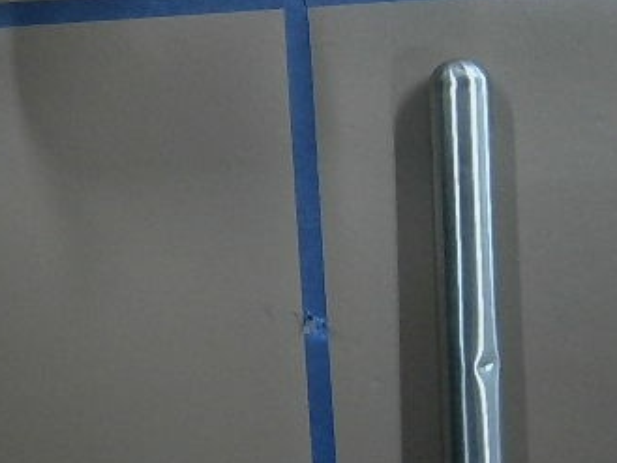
(1) I'm wondering how far the spot at pixel (32, 353) is from the spot at pixel (87, 358). (in centimetres)
Solution: Roughly 2.2 cm.
(2) How far into the scene is the spot at pixel (492, 222), counting from the camera? (in centimetres)
Solution: Roughly 34.4 cm.
(3) What's the camera depth reading for the spot at pixel (441, 102)? (in centimetres)
Solution: Roughly 33.8 cm.
(4) The spot at pixel (214, 282): more than 16 cm from the lens or not? Yes or no?
Solution: Yes.
(5) the camera and the spot at pixel (32, 353) more than 48 cm apart? Yes or no?
Solution: No.
(6) Depth to the spot at pixel (569, 180), please. (in centimetres)
Solution: Roughly 35.7 cm.
